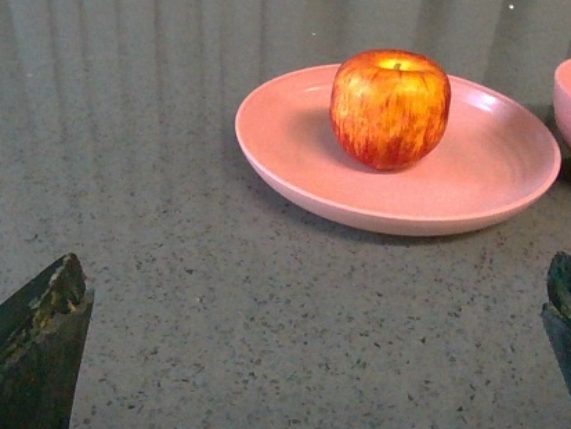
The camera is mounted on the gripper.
If I flick the apple sideways toward whichever left-or-right border of the image is closest, does it go left or right?
A: left B: right
Answer: B: right
Does moving the plate at 495,161 to the image centre require decreasing its x-coordinate?
A: yes B: no
Answer: A: yes
